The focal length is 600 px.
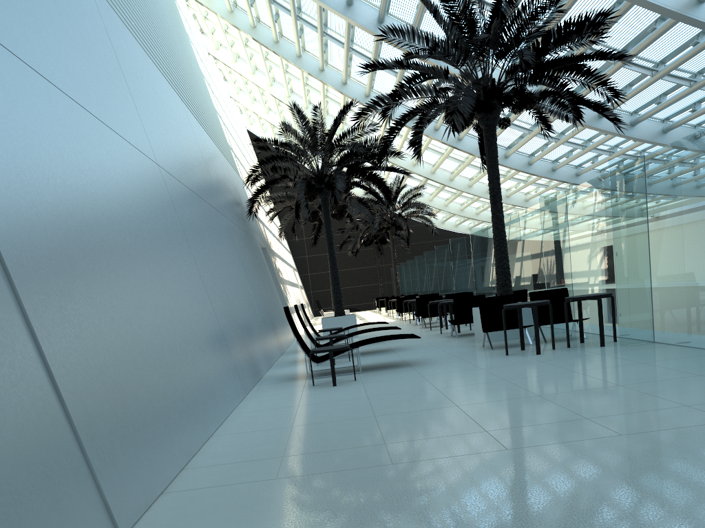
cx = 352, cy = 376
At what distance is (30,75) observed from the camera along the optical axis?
14.8 feet

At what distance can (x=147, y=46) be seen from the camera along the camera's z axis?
1060 centimetres

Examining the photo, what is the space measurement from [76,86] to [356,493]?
4676 millimetres

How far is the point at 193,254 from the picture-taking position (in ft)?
26.7

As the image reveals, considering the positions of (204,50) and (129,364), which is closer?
(129,364)

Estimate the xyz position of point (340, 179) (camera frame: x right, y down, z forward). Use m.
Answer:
(-0.31, -5.11, 15.64)

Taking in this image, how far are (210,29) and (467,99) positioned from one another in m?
21.5

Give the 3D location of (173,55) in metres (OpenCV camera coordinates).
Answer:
(-4.17, -7.49, 14.02)

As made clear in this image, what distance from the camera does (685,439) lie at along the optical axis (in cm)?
398

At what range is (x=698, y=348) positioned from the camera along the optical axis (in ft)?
25.3

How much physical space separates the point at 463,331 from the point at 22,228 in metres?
12.3

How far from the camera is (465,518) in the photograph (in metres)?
3.11

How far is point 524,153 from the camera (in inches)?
906

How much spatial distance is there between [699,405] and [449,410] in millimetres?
2086

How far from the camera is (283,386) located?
28.9ft

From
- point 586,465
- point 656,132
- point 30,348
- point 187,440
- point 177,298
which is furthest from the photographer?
point 656,132

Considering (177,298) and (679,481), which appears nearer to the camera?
(679,481)

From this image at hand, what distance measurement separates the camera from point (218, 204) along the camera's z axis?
1256 centimetres

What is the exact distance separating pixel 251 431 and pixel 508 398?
102 inches

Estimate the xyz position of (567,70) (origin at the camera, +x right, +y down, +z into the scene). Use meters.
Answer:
(4.03, -5.73, 11.26)

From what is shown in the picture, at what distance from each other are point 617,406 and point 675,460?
1570mm

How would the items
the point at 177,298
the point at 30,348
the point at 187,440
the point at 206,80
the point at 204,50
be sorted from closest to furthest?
1. the point at 30,348
2. the point at 187,440
3. the point at 177,298
4. the point at 206,80
5. the point at 204,50

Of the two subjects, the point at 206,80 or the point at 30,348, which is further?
the point at 206,80
